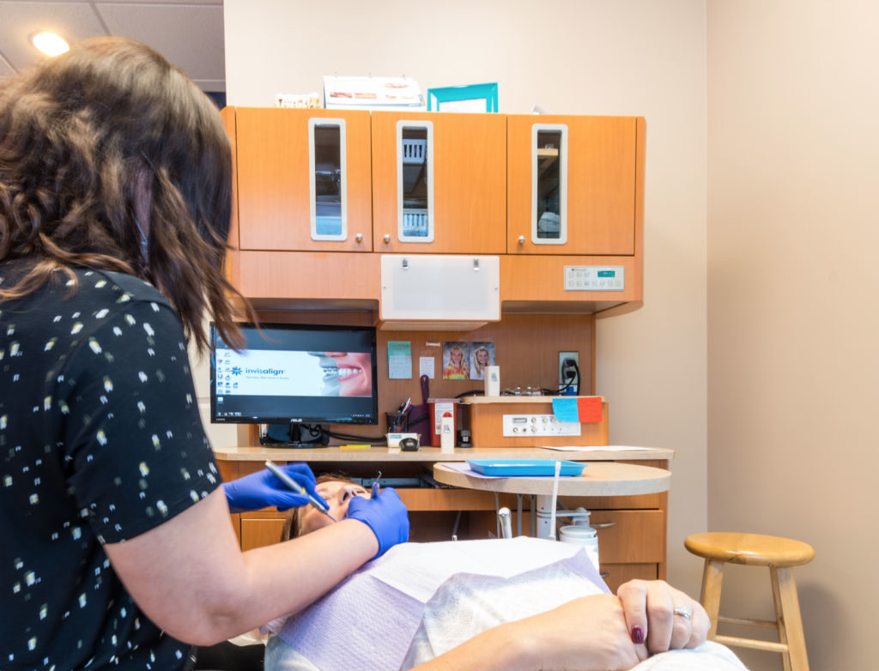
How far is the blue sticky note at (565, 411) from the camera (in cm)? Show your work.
Edge pixels: (552, 409), (578, 409)
Real size ≈ 9.3 cm
Size in the image = 578 − 552 = 26 px
Focal length ≈ 700 px
Distance = focal length × real size / size in the image = 700 × 9.3 / 26 = 250.4 cm
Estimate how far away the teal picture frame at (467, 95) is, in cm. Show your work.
Edge pixels: (426, 97), (498, 97)
Real size ≈ 27.4 cm
Size in the image = 498 − 426 = 72 px
Distance = focal length × real size / size in the image = 700 × 27.4 / 72 = 266.4 cm
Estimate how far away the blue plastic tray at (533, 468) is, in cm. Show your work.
Edge pixels: (469, 467), (584, 467)
Real size ≈ 29.1 cm
Size in the image = 584 − 469 = 115 px
Distance = focal length × real size / size in the image = 700 × 29.1 / 115 = 177.1 cm
